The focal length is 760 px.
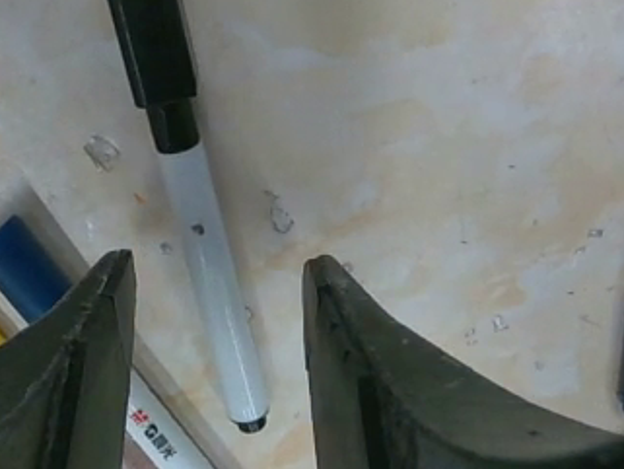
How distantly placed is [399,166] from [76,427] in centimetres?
9.0

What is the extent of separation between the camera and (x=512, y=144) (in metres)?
0.158

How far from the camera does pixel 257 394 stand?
173 mm

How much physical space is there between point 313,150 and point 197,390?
6.5cm

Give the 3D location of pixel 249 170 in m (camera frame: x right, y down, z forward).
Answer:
(-0.013, -0.013, 0.155)

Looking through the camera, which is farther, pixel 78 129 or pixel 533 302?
pixel 533 302

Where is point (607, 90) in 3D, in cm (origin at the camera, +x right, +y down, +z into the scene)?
(5.8, -2.9, 15.5)

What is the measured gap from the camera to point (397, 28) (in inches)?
5.69

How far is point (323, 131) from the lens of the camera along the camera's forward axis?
153 mm

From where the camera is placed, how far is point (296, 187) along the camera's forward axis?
158 millimetres

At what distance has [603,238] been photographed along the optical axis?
0.561 feet

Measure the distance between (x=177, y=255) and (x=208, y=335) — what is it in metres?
0.020

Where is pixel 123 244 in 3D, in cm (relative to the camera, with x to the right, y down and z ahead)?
(-4.0, 0.2, 15.9)

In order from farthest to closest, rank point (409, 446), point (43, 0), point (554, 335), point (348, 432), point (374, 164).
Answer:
point (554, 335), point (374, 164), point (43, 0), point (348, 432), point (409, 446)

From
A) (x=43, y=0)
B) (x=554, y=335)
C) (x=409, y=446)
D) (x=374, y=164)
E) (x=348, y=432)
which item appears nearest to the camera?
(x=409, y=446)

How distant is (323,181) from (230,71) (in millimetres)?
30

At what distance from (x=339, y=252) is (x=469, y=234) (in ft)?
0.091

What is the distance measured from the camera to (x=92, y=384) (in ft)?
0.327

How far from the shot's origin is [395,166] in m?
0.158

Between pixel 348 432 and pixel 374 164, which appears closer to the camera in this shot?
pixel 348 432

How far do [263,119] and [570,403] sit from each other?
10.3 cm

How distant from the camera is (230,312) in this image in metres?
0.163
